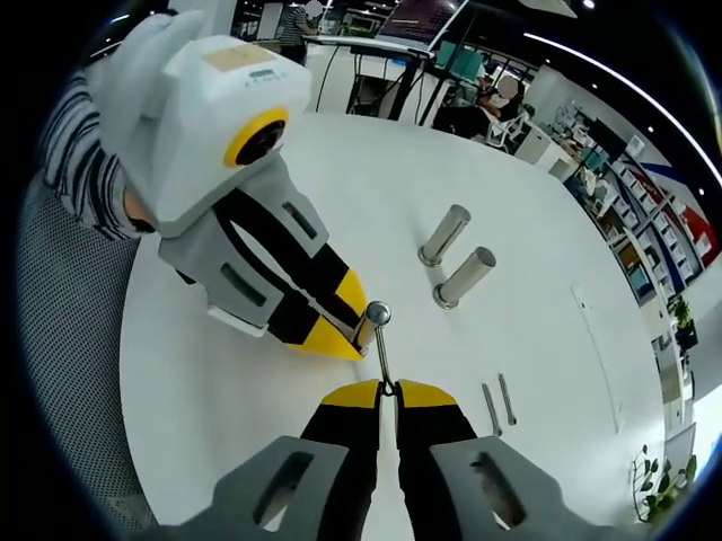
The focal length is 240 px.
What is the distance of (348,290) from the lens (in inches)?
5.65

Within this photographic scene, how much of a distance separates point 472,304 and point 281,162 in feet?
0.662

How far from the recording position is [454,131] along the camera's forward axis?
1.863 metres

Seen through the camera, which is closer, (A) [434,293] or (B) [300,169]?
(A) [434,293]

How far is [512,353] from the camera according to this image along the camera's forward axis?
0.201m

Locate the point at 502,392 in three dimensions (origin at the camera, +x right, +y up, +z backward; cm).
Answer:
(11.4, -10.6, -17.5)

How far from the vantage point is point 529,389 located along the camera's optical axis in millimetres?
183

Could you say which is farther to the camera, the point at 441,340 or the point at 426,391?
the point at 441,340

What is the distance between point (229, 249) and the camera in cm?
9.5

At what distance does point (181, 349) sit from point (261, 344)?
0.067 metres

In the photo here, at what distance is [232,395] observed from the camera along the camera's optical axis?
4.85 inches

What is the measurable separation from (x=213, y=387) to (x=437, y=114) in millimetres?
2437

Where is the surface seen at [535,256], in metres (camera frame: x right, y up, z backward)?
(0.245, 0.029, -0.307)

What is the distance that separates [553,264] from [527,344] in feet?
0.626

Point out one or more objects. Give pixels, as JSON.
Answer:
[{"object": "cotter pin", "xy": [382, 358]}]

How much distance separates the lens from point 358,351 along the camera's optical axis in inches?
5.75

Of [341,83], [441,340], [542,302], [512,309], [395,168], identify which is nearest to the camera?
[441,340]

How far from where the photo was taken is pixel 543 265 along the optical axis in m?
0.302
